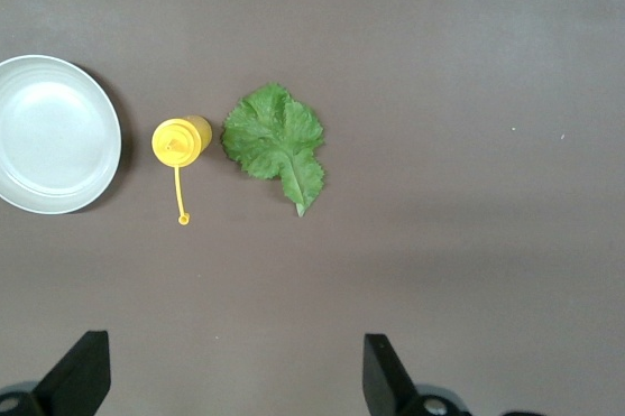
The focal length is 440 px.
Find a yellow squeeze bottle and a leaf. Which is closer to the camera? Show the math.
Yellow squeeze bottle: pixel (180, 139), depth ≈ 40.9 cm
Leaf: pixel (272, 136), depth ≈ 54.6 cm
Depths: 40.9 < 54.6
Closer to the camera: yellow squeeze bottle
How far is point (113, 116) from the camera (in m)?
0.536
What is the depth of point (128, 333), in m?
0.618
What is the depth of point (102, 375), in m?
0.146
